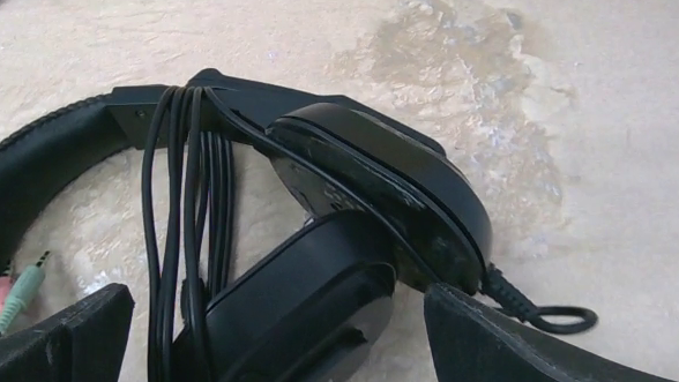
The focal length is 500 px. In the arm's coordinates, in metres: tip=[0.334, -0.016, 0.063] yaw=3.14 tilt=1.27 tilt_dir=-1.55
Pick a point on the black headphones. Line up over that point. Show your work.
Black headphones: at (284, 323)
Where the gripper would land: (276, 293)
Error right in the picture: about 0.003 m
Error up in the picture: about -0.011 m
Picture right, in the arm's axes = (cos(yaw), sin(yaw)) = (cos(3.14), sin(3.14)) = (-1.000, 0.002)
Picture up, in the arm's axes = (-sin(yaw), cos(yaw)) = (-0.002, -1.000)
Move = error right * picture right + error up * picture up = 0.003 * (-1.000, 0.002) + (-0.011) * (-0.002, -1.000) = (-0.003, 0.011) m
Target = tip + move = (0.334, -0.016) + (-0.003, 0.011) = (0.331, -0.005) m
Distance to move = sqrt((-0.003)^2 + 0.011^2) = 0.011 m
Lined up already (within 0.02 m)? 0.011 < 0.02, so yes
